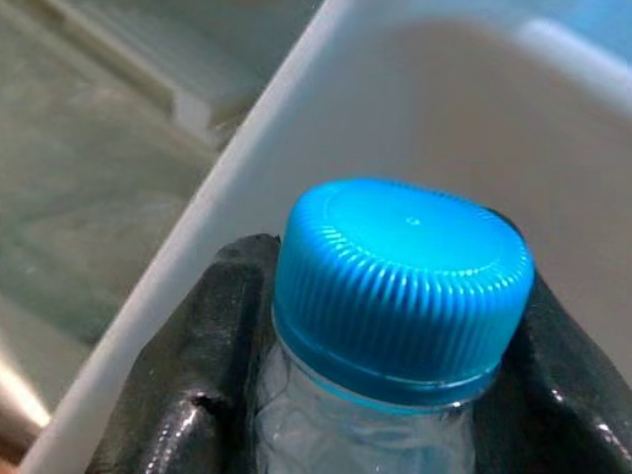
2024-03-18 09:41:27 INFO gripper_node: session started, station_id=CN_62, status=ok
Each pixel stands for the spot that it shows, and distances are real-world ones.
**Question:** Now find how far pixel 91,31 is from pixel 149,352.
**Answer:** approx. 0.337 m

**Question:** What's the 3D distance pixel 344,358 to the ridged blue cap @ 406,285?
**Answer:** approx. 0.012 m

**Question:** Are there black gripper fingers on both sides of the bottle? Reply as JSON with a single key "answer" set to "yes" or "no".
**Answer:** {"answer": "yes"}

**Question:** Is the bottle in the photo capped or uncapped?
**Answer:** The bottle is capped.

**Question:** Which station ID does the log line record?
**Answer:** CN_62

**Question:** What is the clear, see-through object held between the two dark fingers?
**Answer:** It is a clear plastic bottle.

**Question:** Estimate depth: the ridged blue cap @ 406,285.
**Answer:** approx. 0.056 m

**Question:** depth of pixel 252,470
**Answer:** approx. 0.068 m

